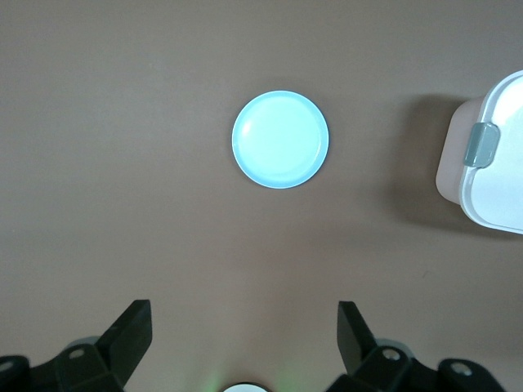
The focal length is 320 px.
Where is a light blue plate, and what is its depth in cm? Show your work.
Location: (280, 132)
Endpoints: (280, 91), (280, 188)
Size in the image = 188 - 91 = 97 px
True size ≈ 18.5 cm
Distance from the camera = focal length × true size / size in the image = 320 × 18.5 / 97 = 61.0 cm
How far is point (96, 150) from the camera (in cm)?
64.2
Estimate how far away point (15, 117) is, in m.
0.636
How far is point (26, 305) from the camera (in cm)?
70.6
